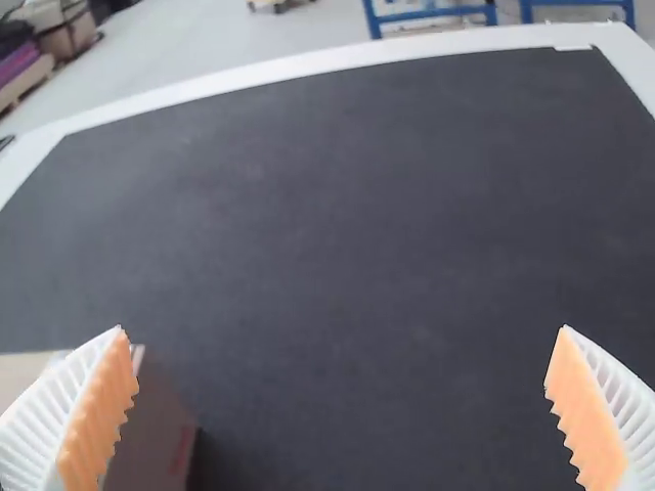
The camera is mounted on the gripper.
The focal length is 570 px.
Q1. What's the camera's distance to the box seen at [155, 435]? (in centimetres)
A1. Somewhere near 32.2 centimetres.

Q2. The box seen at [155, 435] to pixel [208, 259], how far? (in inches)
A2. They're about 10.0 inches apart.

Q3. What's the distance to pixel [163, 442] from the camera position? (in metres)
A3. Around 0.330 metres.

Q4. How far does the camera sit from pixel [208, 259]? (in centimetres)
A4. 55.0 centimetres.

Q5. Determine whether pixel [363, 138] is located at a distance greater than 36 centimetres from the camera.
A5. yes

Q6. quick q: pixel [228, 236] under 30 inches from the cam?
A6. yes

